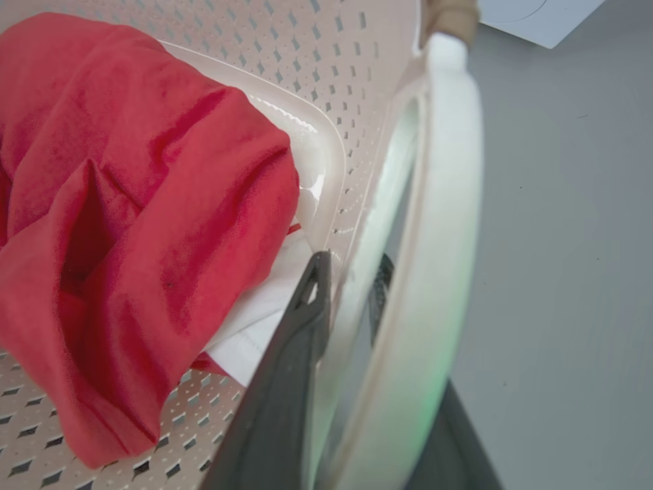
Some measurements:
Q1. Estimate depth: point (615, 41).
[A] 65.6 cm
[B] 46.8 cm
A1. B

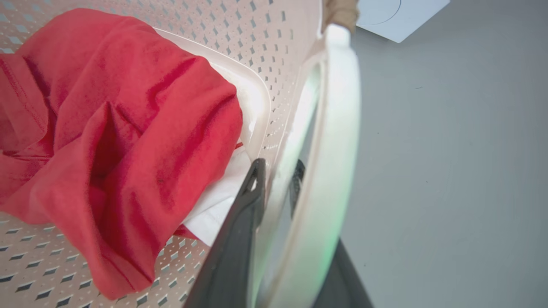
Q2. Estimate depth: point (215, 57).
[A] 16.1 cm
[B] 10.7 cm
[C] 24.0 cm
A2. C

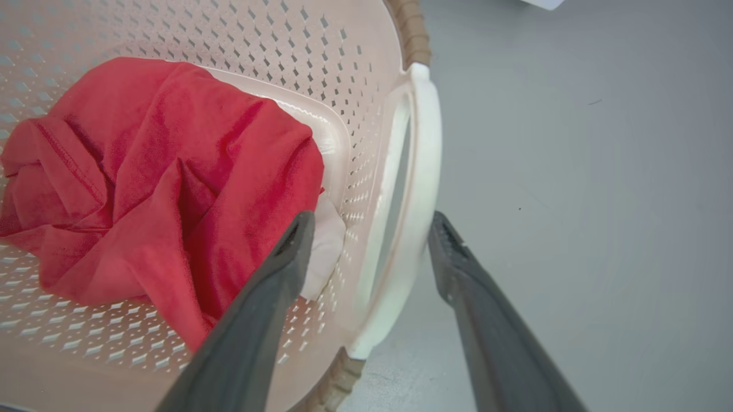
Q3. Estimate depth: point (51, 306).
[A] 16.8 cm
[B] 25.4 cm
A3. A

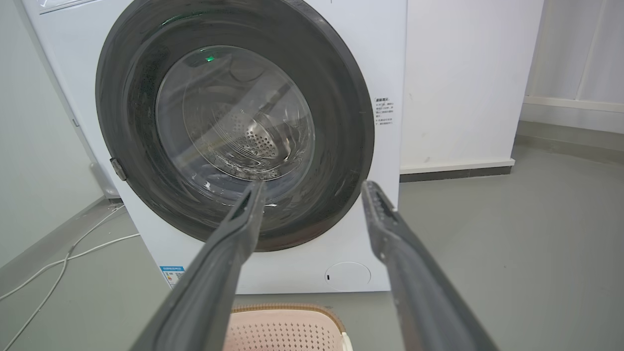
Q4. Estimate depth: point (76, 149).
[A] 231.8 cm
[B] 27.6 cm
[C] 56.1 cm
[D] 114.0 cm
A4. D

